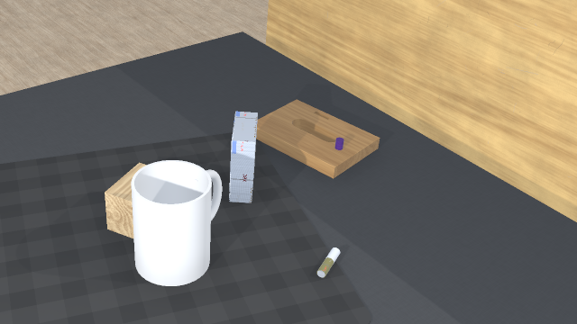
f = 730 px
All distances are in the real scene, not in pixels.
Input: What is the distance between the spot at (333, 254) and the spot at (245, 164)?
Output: 152 mm
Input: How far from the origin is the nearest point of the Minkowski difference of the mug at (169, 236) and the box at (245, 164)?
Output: 52 mm
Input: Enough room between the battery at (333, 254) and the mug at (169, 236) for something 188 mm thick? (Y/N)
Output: N
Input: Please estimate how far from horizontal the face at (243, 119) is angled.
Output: 0 degrees
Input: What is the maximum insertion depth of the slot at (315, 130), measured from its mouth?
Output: 16 mm
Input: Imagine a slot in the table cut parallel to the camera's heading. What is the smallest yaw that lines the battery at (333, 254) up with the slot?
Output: 22 degrees
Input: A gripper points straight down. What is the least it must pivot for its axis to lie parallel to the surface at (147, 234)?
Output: 0 degrees
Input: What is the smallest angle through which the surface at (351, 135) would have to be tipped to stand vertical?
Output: 90 degrees
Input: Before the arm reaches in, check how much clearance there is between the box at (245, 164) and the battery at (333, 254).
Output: 127 mm
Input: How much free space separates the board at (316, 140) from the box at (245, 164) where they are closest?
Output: 62 mm
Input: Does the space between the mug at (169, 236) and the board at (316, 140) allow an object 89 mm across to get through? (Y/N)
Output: Y
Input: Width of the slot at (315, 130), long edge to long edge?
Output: 25 mm
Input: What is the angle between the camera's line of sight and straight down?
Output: 57 degrees
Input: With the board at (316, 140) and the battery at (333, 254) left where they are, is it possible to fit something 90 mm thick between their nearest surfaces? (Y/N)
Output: Y
